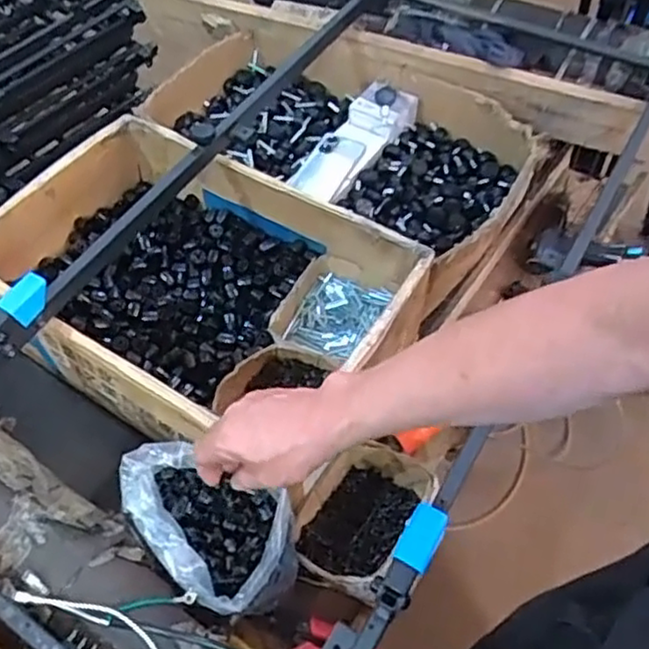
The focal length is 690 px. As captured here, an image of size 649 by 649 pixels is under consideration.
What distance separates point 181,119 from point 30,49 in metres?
1.215

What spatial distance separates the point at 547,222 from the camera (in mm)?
1133

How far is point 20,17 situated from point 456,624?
7.095 feet

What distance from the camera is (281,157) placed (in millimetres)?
1159

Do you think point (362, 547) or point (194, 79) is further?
point (194, 79)

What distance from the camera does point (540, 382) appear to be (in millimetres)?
493

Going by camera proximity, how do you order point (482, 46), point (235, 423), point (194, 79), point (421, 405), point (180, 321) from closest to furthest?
1. point (421, 405)
2. point (235, 423)
3. point (180, 321)
4. point (482, 46)
5. point (194, 79)

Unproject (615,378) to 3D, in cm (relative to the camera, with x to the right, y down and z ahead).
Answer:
(18.8, 3.5, 46.8)

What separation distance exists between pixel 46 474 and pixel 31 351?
0.282 metres

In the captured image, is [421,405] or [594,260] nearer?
[421,405]

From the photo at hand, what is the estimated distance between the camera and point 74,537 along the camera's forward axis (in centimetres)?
63.8

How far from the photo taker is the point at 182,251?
101.0cm

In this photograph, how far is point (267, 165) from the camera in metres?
1.155

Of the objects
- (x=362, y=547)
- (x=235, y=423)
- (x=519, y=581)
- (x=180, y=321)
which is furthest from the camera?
(x=519, y=581)

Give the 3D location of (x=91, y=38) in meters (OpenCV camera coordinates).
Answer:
(-0.705, -0.868, 2.026)

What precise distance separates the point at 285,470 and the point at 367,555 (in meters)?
0.262

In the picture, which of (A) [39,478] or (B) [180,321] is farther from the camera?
(B) [180,321]

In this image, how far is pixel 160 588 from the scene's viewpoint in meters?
0.643

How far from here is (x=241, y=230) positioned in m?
1.008

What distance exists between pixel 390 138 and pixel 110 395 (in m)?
0.615

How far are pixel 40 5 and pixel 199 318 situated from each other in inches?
68.03

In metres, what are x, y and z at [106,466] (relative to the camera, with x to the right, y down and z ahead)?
(-0.328, 0.212, 1.024)

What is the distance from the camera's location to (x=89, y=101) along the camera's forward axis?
2.102 m
